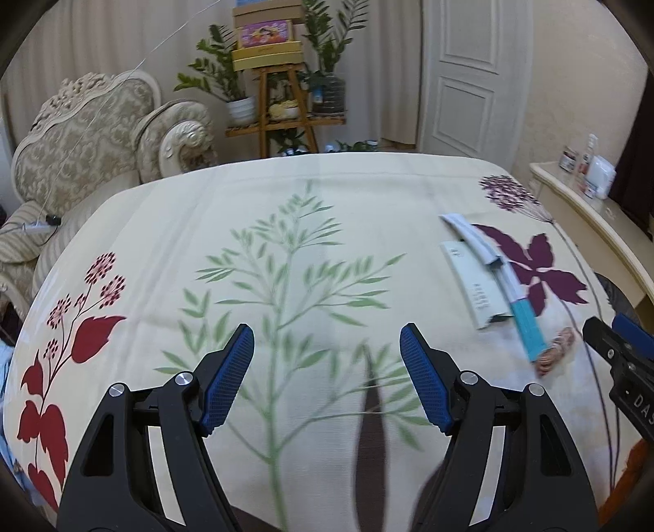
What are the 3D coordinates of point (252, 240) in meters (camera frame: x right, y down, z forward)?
(-0.070, -0.022, 0.227)

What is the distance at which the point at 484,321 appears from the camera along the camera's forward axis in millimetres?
150

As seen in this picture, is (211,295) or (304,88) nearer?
(211,295)

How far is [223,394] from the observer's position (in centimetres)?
7.3

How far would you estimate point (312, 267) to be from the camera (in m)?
0.201

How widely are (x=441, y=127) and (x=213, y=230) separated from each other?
195.6cm

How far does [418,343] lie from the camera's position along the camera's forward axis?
0.304 feet

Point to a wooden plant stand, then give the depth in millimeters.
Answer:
(282, 90), 966 millimeters

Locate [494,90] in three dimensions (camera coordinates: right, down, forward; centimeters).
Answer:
(102.1, -106.2, 100.7)

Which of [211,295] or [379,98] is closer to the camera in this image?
[211,295]

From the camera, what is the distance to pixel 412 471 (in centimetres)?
9.5

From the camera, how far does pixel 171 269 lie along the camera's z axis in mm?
205

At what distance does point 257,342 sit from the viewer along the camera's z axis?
15.6 centimetres

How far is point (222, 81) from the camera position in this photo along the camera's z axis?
86.0 centimetres

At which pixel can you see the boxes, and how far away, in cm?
[482, 278], 16.9 cm

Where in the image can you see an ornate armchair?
(82, 143)

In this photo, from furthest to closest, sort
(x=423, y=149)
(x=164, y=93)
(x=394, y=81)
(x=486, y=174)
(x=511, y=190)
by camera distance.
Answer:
(x=423, y=149), (x=394, y=81), (x=164, y=93), (x=486, y=174), (x=511, y=190)

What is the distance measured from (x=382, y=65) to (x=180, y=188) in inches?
72.86

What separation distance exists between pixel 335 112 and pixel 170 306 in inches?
44.95

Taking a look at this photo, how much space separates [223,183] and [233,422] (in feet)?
0.979

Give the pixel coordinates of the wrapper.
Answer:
[556, 348]
